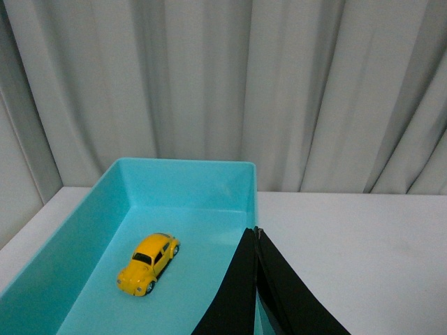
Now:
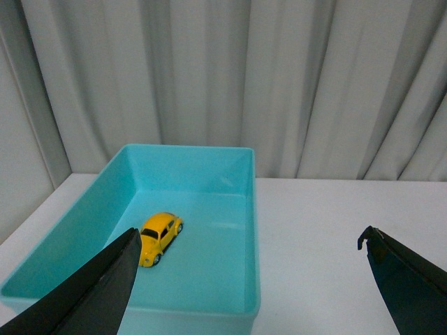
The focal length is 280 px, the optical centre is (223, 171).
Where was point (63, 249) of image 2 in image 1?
[45, 280]
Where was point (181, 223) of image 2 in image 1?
[178, 245]
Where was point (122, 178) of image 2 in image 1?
[114, 194]
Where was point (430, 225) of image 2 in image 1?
[444, 243]
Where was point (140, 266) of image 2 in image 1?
[132, 296]
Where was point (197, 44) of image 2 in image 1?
[194, 51]
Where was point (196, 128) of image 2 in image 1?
[194, 140]
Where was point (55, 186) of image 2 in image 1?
[44, 201]
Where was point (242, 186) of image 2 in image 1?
[243, 202]
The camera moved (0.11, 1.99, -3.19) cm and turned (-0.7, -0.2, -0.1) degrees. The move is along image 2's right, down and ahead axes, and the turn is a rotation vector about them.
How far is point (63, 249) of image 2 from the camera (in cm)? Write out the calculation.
Same point in image 1: (45, 280)
Lens distortion: small
Corrected for the turn = (45, 280) rotated by (0.7, 0.2, 0.1) degrees = (47, 276)
Shift in y = 276 − 249 = 27 px
Pixels from centre = 276 − 171 = 105 px
Depth = (focal length × move down − pixels from centre × move ahead) / shift = (280 × 1.99 − 105 × (-3.19)) / 27 = (557.2 − (-334.95)) / 27 = 892.15 / 27 = 33.0 cm
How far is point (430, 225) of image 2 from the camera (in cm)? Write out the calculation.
Same point in image 1: (444, 243)
Lens distortion: small
Corrected for the turn = (444, 243) rotated by (0.7, 0.2, 0.1) degrees = (445, 240)
Shift in x = 445 − 430 = 15 px
Pixels from centre = 445 − 223 = 222 px
Depth = (focal length × move right − pixels from centre × move ahead) / shift = (280 × 0.11 − 222 × (-3.19)) / 15 = (30.8 − (-708.18)) / 15 = 738.98 / 15 = 49.3 cm
